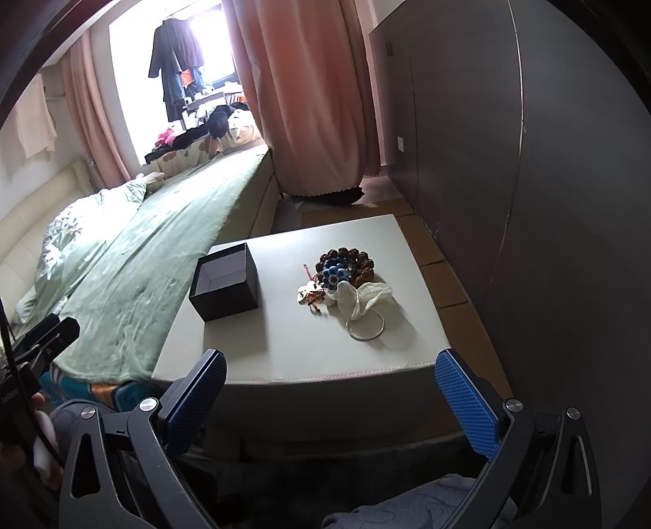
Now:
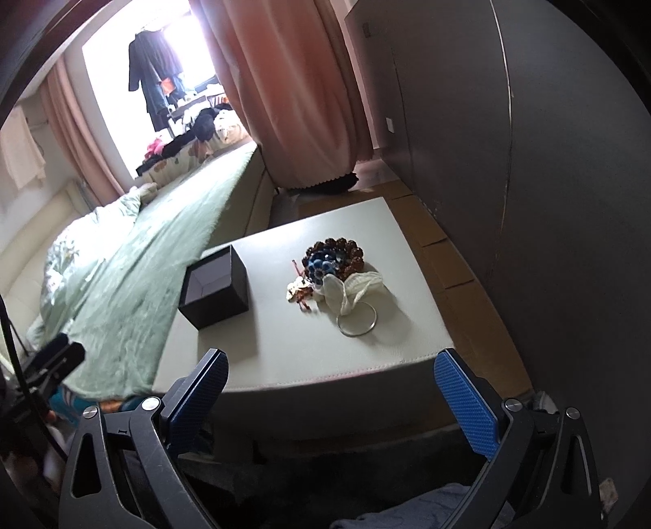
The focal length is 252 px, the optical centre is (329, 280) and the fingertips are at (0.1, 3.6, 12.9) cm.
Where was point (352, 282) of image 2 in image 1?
[364, 290]
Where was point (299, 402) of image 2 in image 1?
[302, 400]
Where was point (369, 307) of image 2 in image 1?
[377, 315]
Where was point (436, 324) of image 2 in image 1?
[438, 334]
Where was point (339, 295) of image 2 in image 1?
[352, 301]
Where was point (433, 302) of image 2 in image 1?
[436, 314]
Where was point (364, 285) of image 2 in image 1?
[375, 293]
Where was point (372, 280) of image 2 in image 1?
[383, 290]
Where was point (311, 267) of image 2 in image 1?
[325, 273]
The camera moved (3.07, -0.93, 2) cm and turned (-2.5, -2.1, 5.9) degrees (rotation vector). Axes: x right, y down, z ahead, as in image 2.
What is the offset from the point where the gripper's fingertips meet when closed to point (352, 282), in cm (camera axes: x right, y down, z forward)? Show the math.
Same point in image 1: (364, 290)
Lens distortion: small
Without the rotation = (364, 290) rotated by (2.5, 2.1, -5.9) degrees = (374, 275)
Disparity in x = 374 - 352 = 22 px
Pixels from centre = 374 - 329 = 45 px
Depth = (focal length · move right - pixels from centre · move ahead) / disparity = (252 · 3.07 - 45 · 2) / 22 = (773.64 - 90) / 22 = 683.64 / 22 = 31.1 cm
Right of the camera = (x - centre x) · depth / focal length = (352 - 329) · 31.1 / 252 = 2.8 cm
Down from the camera = (y - centre y) · depth / focal length = (282 - 280) · 31.1 / 252 = 0.2 cm
Offset = (right, down, depth) - fingertips = (2.8, 0.2, 31.1) - (0.1, 3.6, 12.9) = (2.7, -3.4, 18.2) cm
Between the fingers? no
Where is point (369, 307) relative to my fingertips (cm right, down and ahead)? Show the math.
Same point in image 1: (377, 315)
Lens distortion: small
Without the rotation = (377, 315) rotated by (2.5, 2.1, -5.9) degrees = (389, 299)
Disparity in x = 389 - 369 = 20 px
Pixels from centre = 389 - 329 = 60 px
Depth = (focal length · move right - pixels from centre · move ahead) / disparity = (252 · 3.07 - 60 · 2) / 20 = (773.64 - 120) / 20 = 653.64 / 20 = 32.7 cm
Right of the camera = (x - centre x) · depth / focal length = (369 - 329) · 32.7 / 252 = 5.2 cm
Down from the camera = (y - centre y) · depth / focal length = (307 - 280) · 32.7 / 252 = 3.5 cm
Offset = (right, down, depth) - fingertips = (5.2, 3.5, 32.7) - (0.1, 3.6, 12.9) = (5.1, -0.1, 19.8) cm
Between the fingers? no
